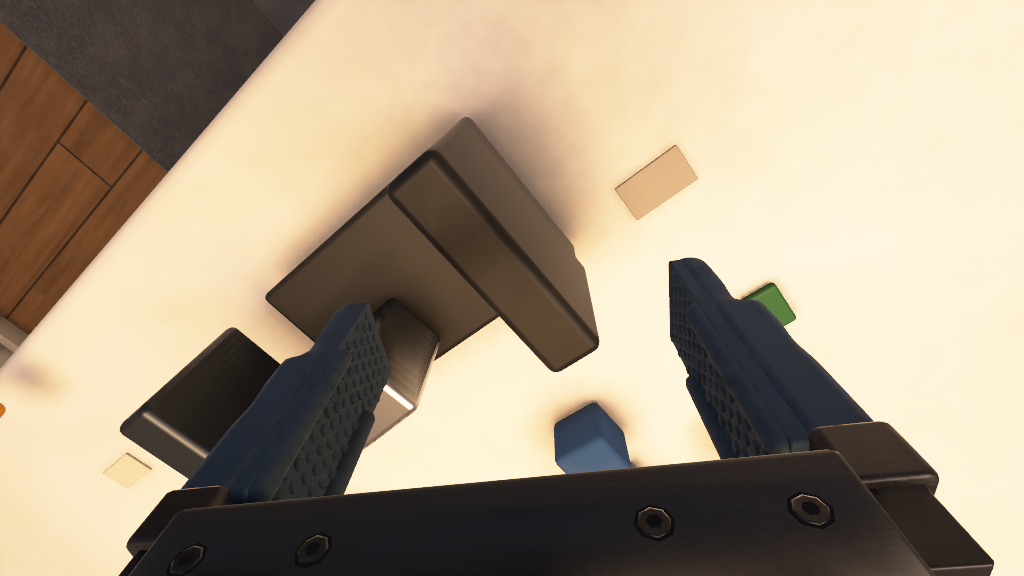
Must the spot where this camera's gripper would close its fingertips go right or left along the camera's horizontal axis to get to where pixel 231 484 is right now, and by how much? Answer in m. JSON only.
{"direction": "left", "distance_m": 0.055}

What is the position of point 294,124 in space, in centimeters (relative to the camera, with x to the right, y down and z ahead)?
(-15.3, -11.5, 32.8)

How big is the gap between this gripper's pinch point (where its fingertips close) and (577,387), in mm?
284

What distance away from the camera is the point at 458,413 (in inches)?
17.40

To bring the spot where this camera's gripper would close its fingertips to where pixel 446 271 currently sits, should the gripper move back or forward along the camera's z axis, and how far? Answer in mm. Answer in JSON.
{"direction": "forward", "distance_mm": 171}

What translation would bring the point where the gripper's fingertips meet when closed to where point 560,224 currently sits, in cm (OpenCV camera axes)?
(3.4, -5.8, 19.8)

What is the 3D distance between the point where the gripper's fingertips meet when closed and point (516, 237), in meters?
0.063

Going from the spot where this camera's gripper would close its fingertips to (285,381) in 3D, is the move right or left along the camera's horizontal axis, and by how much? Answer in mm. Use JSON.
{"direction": "left", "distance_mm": 58}

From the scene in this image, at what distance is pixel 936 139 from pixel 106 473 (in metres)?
0.800

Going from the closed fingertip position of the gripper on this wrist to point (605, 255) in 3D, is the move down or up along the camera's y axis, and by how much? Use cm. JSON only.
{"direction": "up", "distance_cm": 3.5}

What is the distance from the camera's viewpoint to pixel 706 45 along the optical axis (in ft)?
0.961

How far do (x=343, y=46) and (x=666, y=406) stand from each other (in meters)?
0.383

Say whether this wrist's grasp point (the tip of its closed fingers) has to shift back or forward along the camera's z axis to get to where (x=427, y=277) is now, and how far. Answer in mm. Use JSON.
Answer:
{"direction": "forward", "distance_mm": 174}

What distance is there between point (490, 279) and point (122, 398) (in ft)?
1.506

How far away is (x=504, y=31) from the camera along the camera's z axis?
0.295m

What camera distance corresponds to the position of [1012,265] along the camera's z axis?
34.7 cm

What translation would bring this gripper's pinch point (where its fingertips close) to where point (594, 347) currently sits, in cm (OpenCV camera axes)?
(3.6, 1.8, 6.9)

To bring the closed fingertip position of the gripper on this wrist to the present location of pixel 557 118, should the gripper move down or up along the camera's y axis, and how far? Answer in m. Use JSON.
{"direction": "up", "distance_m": 0.125}

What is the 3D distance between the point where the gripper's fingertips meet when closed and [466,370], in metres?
0.276

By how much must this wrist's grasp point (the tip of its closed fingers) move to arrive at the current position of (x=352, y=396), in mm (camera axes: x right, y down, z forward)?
(-47, 20, -22)
